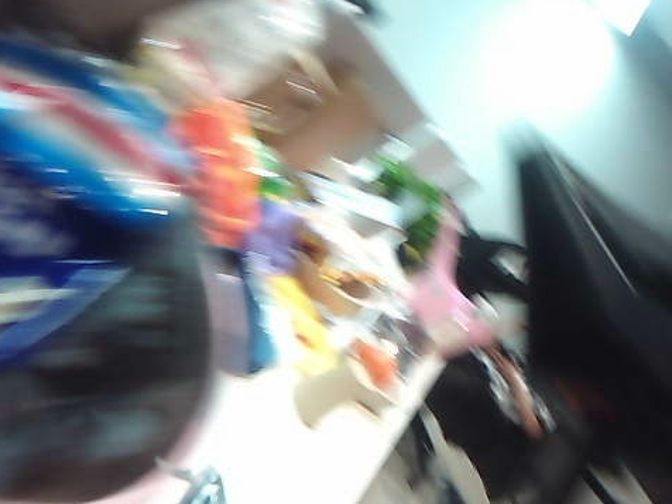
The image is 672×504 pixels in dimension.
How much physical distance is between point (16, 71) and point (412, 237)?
1398mm

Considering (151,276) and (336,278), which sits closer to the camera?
(151,276)

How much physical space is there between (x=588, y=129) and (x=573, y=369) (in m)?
4.954

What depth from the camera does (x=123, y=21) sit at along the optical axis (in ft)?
2.823

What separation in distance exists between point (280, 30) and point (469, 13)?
14.209 feet

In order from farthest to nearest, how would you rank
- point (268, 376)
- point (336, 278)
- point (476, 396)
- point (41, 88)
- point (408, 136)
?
point (476, 396), point (408, 136), point (336, 278), point (268, 376), point (41, 88)

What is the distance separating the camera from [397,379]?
1221 mm

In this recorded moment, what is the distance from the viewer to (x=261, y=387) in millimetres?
844

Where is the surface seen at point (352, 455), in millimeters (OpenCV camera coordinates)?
(25, 306, 972)

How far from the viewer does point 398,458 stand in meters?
3.428

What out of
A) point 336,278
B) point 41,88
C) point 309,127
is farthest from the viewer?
point 309,127

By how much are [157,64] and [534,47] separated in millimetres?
4485

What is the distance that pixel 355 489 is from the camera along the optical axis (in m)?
0.920

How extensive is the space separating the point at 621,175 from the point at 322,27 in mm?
4174

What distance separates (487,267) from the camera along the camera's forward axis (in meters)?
2.014

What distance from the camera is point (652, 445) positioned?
21.7cm

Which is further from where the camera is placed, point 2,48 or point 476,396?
point 476,396

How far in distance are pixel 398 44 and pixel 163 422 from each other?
508.7cm

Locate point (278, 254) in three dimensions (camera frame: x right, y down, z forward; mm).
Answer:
(-89, 4, 1014)

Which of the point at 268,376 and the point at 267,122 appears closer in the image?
the point at 268,376

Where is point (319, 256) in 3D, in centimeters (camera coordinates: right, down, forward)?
(-2.6, 0.7, 103.6)

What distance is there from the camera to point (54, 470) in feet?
0.456

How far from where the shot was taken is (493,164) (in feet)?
15.978
